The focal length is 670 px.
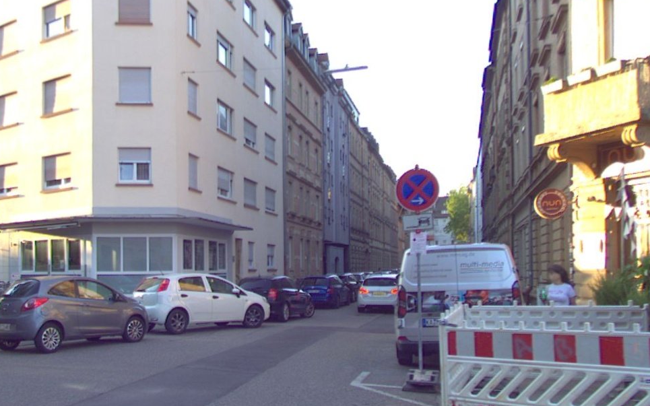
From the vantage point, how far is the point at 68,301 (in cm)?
1264

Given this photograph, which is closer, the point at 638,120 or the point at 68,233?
the point at 638,120

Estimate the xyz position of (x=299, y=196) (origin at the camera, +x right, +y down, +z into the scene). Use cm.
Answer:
(-171, -42, 4292)

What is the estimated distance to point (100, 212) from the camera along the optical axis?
22.4 meters

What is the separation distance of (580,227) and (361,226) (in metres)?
55.7

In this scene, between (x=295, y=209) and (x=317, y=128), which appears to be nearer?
(x=295, y=209)

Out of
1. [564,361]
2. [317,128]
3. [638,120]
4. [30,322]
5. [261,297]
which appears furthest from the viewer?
[317,128]

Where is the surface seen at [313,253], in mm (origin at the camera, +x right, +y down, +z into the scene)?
(-908, 3360, 46595)

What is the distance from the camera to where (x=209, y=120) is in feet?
88.1

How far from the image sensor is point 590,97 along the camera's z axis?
47.3 ft

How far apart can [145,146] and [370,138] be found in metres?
60.6

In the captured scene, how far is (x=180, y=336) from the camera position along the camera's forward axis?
1597 cm

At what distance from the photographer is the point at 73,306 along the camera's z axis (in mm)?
12711

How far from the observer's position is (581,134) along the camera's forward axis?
14.6m

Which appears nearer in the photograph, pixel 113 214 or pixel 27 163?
pixel 113 214

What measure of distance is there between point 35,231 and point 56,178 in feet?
6.87

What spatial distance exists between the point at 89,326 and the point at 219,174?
1547 cm

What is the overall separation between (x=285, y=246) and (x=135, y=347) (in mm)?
25157

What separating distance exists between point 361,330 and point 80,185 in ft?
37.2

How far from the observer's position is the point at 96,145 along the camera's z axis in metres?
22.6

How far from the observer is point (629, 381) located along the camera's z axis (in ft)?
20.6

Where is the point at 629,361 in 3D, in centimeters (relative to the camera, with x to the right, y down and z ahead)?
(259, 135, 628)

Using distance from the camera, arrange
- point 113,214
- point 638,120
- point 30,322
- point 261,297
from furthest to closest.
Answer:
point 113,214, point 261,297, point 638,120, point 30,322
